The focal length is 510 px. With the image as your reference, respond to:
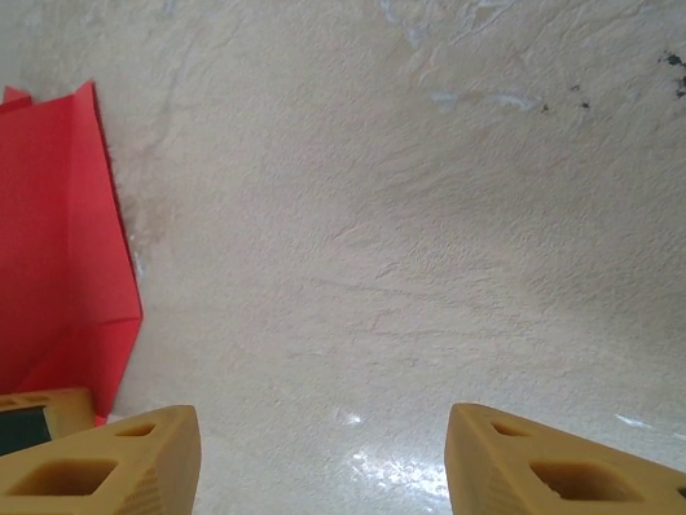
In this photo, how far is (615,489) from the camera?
69mm

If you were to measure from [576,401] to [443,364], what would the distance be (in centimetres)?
3.2

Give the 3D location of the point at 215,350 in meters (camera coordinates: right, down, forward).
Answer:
(-0.046, 0.033, 0.182)

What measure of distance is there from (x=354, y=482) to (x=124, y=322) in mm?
116

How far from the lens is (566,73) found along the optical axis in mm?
111

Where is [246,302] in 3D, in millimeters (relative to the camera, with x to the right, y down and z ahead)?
(-33, 15, 171)

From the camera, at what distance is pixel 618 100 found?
0.106 m

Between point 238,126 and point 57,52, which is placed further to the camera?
point 57,52

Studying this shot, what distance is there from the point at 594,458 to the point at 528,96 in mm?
77

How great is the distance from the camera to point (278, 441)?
171 mm

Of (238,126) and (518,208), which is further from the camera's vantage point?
(238,126)

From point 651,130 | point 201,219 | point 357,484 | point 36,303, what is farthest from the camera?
point 36,303

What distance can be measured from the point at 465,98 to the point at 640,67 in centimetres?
3.6

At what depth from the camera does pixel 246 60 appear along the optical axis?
0.157m

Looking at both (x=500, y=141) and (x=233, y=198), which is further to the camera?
(x=233, y=198)

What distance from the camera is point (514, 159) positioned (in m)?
0.119

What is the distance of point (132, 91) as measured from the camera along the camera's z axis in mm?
189

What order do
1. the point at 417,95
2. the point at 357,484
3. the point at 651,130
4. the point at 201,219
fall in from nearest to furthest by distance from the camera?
1. the point at 651,130
2. the point at 417,95
3. the point at 357,484
4. the point at 201,219

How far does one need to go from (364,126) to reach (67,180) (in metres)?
0.151

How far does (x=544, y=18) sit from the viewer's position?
4.38 inches

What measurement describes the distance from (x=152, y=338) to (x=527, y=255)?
0.487 ft

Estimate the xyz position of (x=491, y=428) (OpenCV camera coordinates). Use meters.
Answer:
(0.023, 0.027, 0.082)

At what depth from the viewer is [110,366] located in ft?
0.722
